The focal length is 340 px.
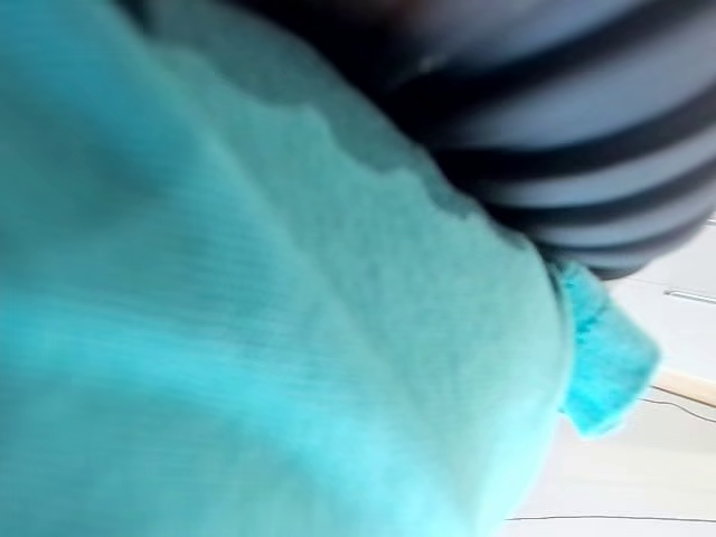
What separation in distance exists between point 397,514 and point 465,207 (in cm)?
5.3

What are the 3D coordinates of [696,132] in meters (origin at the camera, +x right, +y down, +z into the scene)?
(0.050, -0.022, 0.051)

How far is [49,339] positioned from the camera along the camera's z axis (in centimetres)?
3.7

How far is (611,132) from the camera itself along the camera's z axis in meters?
0.05

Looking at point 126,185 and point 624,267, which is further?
point 624,267

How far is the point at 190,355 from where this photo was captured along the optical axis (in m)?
0.04

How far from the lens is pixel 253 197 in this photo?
45 millimetres

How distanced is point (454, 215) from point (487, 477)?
0.05 metres

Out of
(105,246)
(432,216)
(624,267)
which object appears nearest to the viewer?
(105,246)

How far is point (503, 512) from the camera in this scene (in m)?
0.06

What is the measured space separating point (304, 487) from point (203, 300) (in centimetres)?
3.0

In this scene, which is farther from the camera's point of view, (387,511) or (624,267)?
(624,267)

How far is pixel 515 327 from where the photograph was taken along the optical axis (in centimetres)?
6.5

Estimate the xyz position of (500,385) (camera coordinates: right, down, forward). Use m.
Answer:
(0.024, 0.019, 0.062)

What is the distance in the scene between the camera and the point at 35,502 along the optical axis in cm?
3.4

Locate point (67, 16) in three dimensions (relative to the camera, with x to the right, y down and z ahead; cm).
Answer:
(-3.4, -3.0, 3.8)

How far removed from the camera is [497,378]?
0.203ft

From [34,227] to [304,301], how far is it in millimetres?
31

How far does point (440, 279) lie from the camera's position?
0.06 metres

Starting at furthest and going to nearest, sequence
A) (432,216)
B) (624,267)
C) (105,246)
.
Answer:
(624,267)
(432,216)
(105,246)

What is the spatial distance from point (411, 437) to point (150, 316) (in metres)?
0.04

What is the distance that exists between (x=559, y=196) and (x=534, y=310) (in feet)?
0.07
